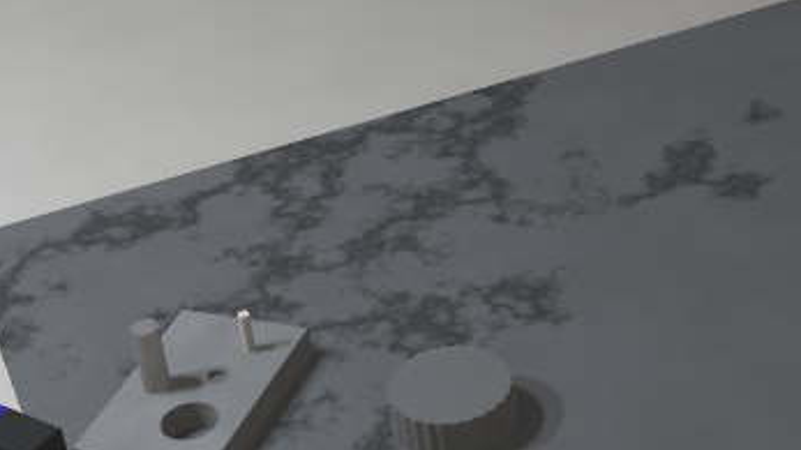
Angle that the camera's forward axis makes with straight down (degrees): 57°
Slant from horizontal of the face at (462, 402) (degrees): 0°
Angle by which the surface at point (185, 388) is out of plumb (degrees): 90°
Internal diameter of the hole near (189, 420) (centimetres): 2.8 centimetres
